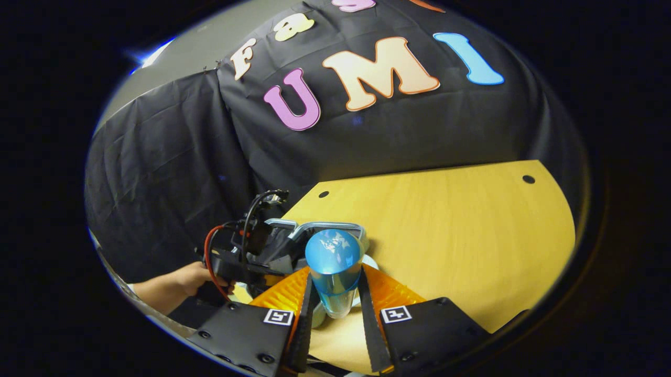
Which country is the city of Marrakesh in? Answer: Morocco
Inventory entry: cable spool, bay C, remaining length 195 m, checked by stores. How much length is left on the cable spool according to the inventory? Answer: The cable spool has 195 m remaining.
How far is the spot at (377,258) from where the picture was taken? Answer: 38.9 cm
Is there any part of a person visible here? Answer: Yes, a hand and forearm
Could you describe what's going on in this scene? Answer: A gripper with orange and black fingers is around a shiny blue, cylindrical object above a light wooden tabletop. Dark cloth hangs behind the table with colourful cut-out letters on it, and someone's arm reaches in from the left near some wires and black equipment.
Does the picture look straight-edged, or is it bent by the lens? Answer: Bent by a fisheye lens
Compute the depth of the blue-capped bottle @ (334,267) in camera coordinates. Answer: 8.2 cm
is the spot at (364,169) closer than 180 cm to the camera
Return a boolean. Answer: true
